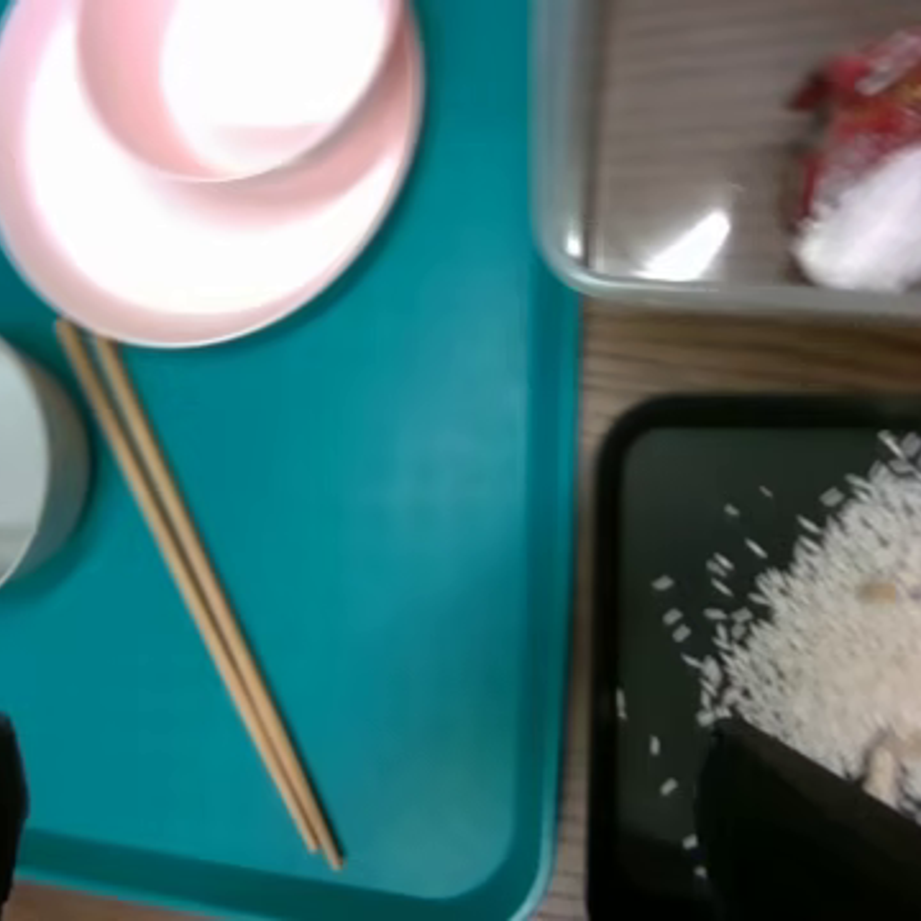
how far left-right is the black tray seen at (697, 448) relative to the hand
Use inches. Maybe 4.7 in to the right.
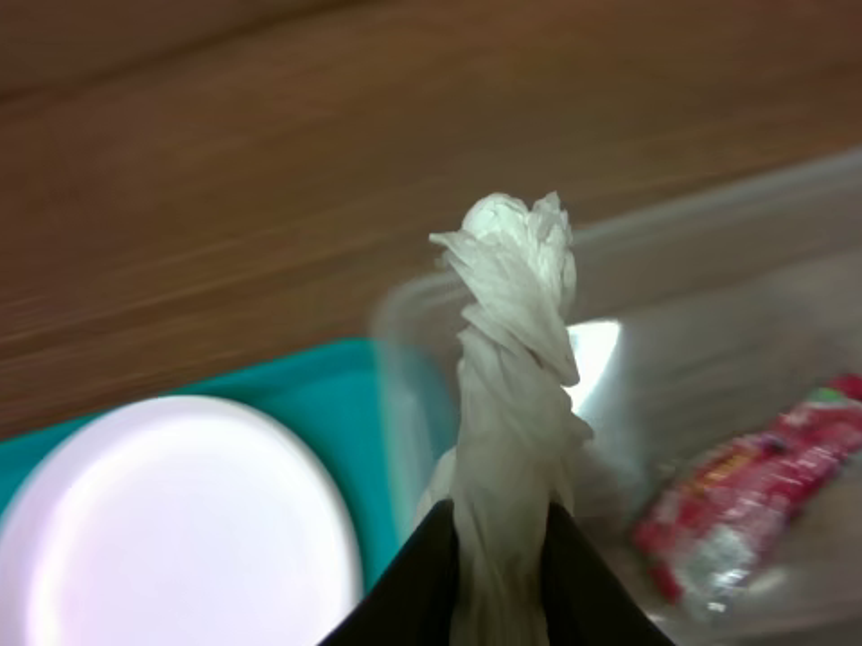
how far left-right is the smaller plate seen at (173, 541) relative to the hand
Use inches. Maybe 6.4 in to the left.
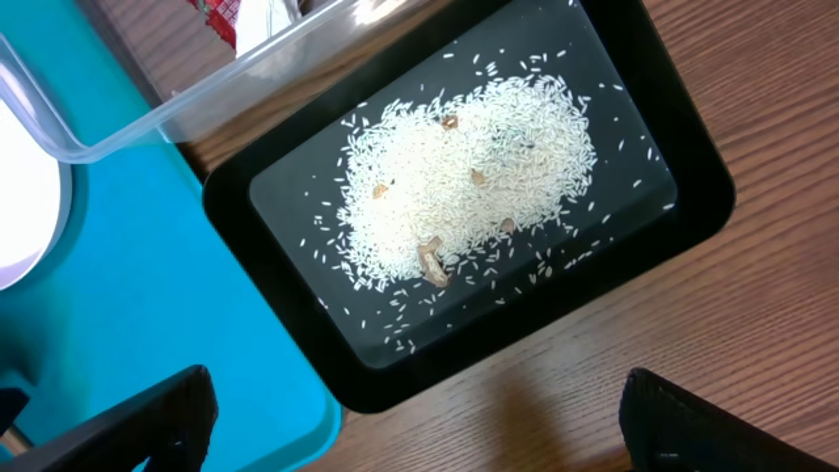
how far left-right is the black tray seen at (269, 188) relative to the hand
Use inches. Maybe 4.1 in to the left.
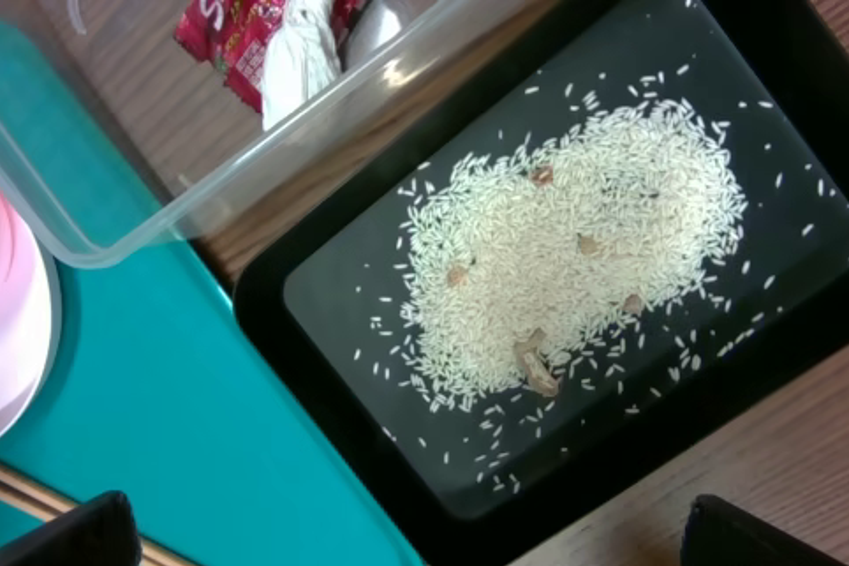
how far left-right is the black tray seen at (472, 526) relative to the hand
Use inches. Maybe 1.4 in to the right.
